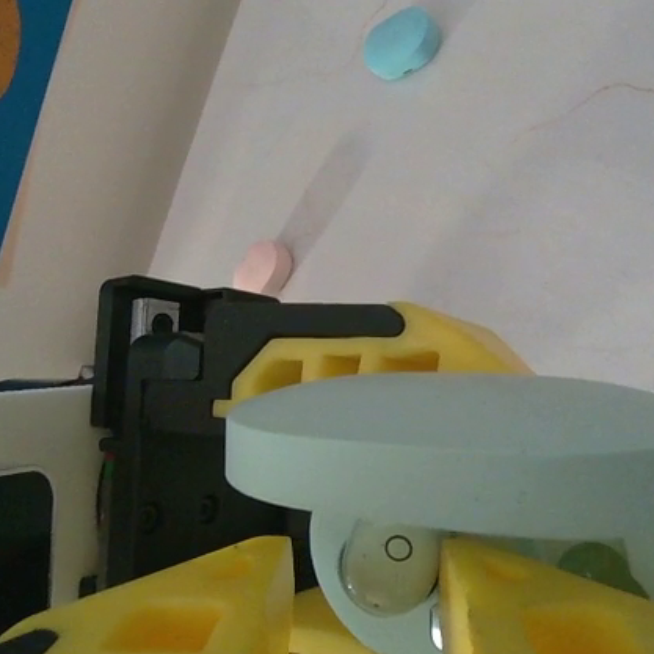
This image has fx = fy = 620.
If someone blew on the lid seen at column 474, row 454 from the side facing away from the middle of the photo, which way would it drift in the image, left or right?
left
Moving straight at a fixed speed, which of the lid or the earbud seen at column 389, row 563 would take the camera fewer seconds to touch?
the lid
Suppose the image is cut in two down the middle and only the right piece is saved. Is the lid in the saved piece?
yes
